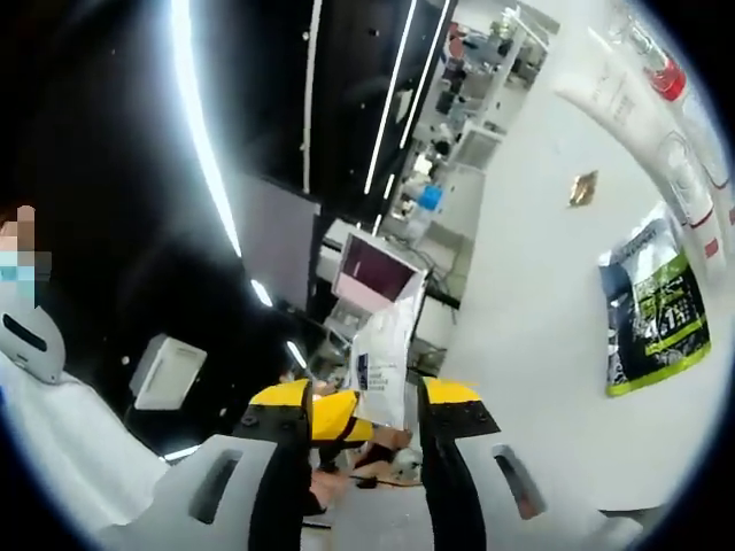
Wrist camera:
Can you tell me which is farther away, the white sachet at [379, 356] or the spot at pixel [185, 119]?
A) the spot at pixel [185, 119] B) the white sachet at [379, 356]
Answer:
A
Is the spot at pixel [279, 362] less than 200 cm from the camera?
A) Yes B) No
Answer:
B
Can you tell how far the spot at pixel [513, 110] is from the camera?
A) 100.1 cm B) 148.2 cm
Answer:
B
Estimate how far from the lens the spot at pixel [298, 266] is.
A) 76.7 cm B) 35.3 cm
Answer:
A
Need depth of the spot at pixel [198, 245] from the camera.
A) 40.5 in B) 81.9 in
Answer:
B
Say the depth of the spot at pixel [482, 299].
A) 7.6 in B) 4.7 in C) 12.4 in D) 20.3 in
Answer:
D
